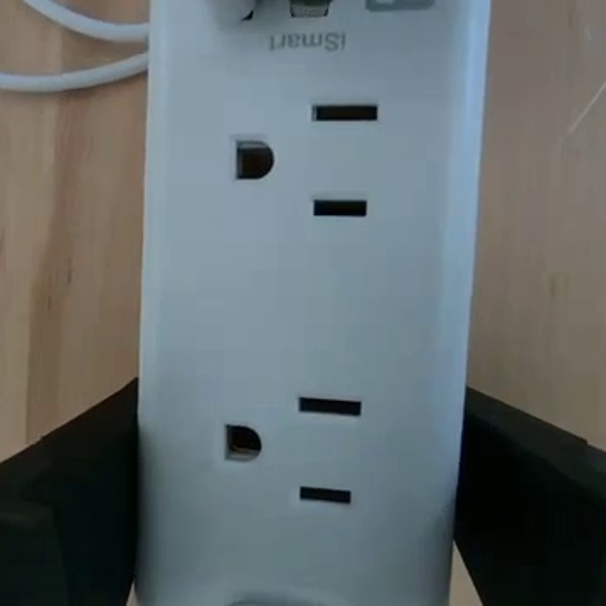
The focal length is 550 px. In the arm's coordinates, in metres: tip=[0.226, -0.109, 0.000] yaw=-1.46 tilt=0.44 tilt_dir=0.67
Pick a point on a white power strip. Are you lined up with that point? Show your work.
White power strip: at (308, 303)
Going straight down, the gripper lands at: (279, 404)
Offset right in the picture ≈ 0.010 m
Offset up in the picture ≈ 0.019 m
Picture right, in the arm's axes = (cos(yaw), sin(yaw)) = (cos(-1.46), sin(-1.46)) = (0.111, -0.994)
Picture up, in the arm's axes = (-sin(yaw), cos(yaw)) = (0.994, 0.111)
Move = offset right × picture right + offset up × picture up = 0.010 × (0.111, -0.994) + 0.019 × (0.994, 0.111) = (0.020, -0.008) m
Goal = tip + move = (0.226, -0.109) + (0.020, -0.008) = (0.246, -0.117) m
Distance to move = √(0.020² + (-0.008)²) = 0.022 m
Lined up (within 0.02 m)? 0.022 ≥ 0.02, so no
